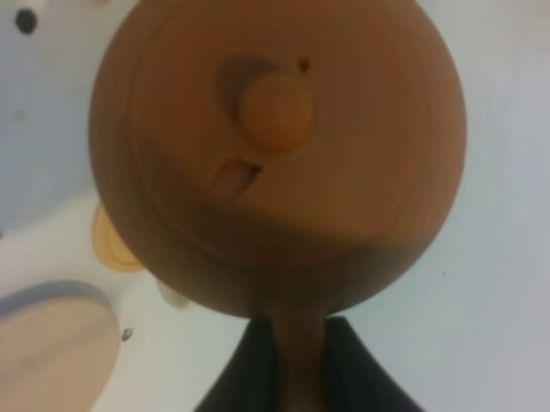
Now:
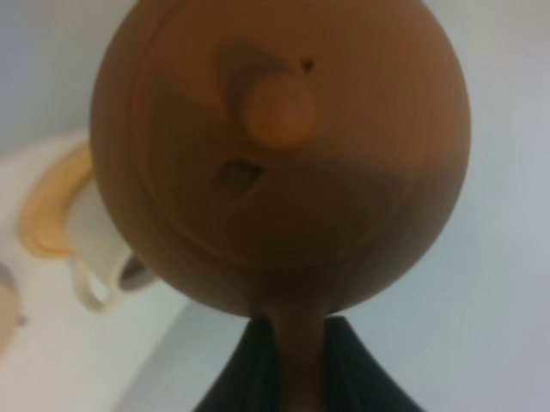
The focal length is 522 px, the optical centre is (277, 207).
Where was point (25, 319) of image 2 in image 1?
[132, 332]
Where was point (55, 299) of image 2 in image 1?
[154, 308]
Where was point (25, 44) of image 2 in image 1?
[40, 81]
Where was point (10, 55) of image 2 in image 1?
[30, 95]
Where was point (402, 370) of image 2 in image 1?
[519, 307]
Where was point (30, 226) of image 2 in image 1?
[104, 245]
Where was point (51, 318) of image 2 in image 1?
[156, 327]
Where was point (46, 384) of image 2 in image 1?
[174, 389]
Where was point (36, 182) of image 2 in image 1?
[96, 204]
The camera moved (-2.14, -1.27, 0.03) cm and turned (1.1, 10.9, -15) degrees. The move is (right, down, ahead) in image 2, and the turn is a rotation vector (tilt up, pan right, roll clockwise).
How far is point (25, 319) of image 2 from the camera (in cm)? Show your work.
Same point in image 1: (132, 332)
Lens distortion: small
With the camera's turn undone = (132, 332) rotated by (-1.1, -10.9, 15) degrees = (-15, 294)
Disparity in x = -15 − 25 = -40 px
Pixels from centre = -15 − 277 = -292 px
Depth = (focal length × move right − pixels from centre × move ahead) / disparity = (522 × (-2.14) − (-292) × 0.03) / (-40) = (-1117.08 − (-8.76)) / (-40) = -1108.32 / (-40) = 27.7 cm
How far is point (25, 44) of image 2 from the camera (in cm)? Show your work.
Same point in image 1: (40, 81)
Lens distortion: small
With the camera's turn undone = (40, 81) rotated by (-1.1, -10.9, 15) degrees = (-44, 2)
Disparity in x = -44 − 25 = -69 px
Pixels from centre = -44 − 277 = -321 px
Depth = (focal length × move right − pixels from centre × move ahead) / disparity = (522 × (-2.14) − (-321) × 0.03) / (-69) = (-1117.08 − (-9.63)) / (-69) = -1107.45 / (-69) = 16.1 cm
